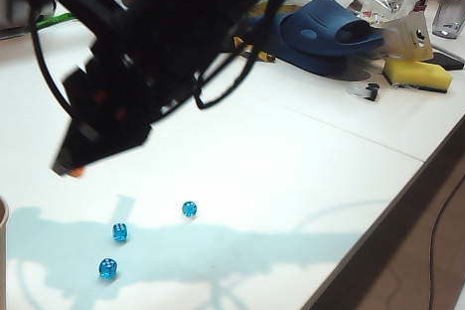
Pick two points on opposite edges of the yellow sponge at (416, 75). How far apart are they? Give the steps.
Actual size ≈ 5.0 cm
Edges: (415, 87), (419, 61)
Apparent size = √((419 − 415)² + (87 − 61)²) = 26 px
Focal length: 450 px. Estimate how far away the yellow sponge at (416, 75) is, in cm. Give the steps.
Distance from the camera = focal length × actual size ÷ apparent size = 450 × 5.0 ÷ 26 = 86.5 cm
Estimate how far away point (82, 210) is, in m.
0.453
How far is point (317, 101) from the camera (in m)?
0.747
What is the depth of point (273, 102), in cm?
72.4
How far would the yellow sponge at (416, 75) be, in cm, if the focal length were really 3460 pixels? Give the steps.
Distance from the camera = focal length × actual size ÷ apparent size = 3460 × 5.0 ÷ 26 = 665.4 cm
